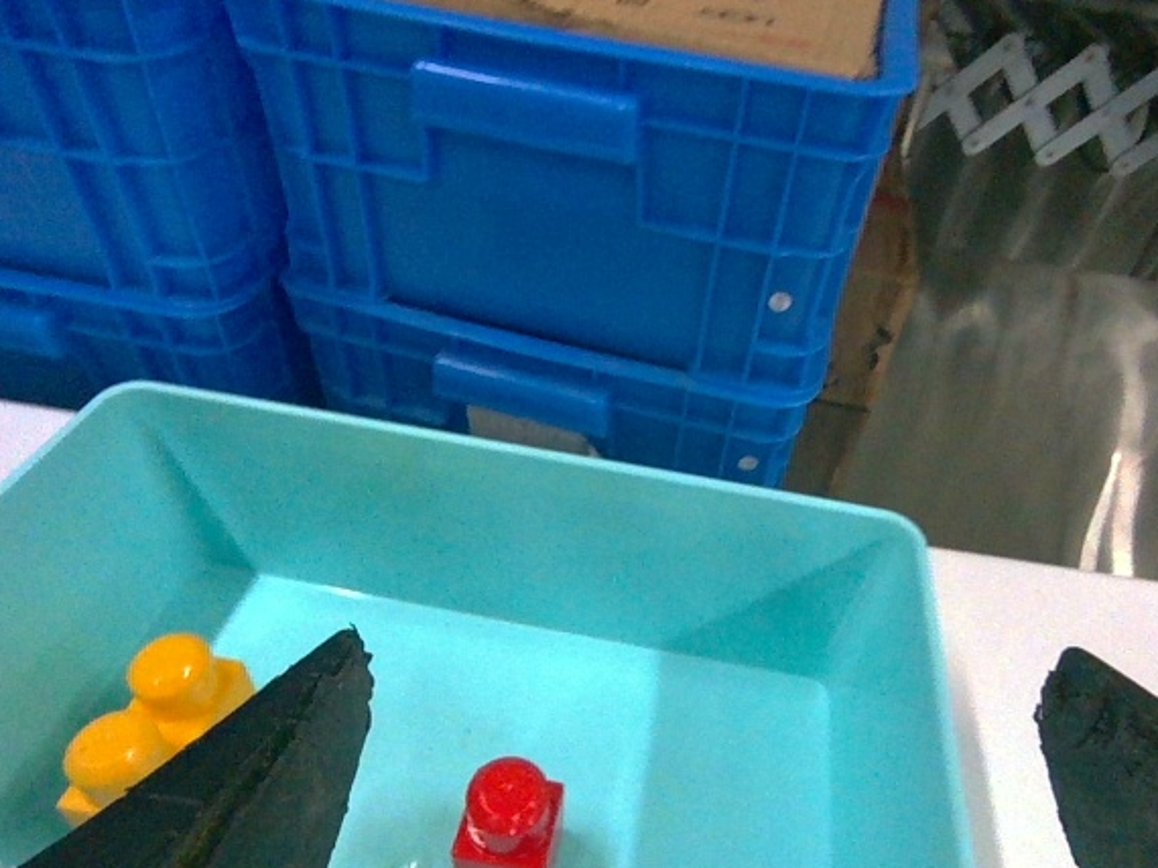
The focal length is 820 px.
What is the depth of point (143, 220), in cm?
41.5
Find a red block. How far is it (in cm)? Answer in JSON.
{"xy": [504, 846], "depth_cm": 25.1}
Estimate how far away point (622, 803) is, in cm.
31.2
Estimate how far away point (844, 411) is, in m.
0.942
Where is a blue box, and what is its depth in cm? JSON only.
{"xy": [608, 196], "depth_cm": 38.2}
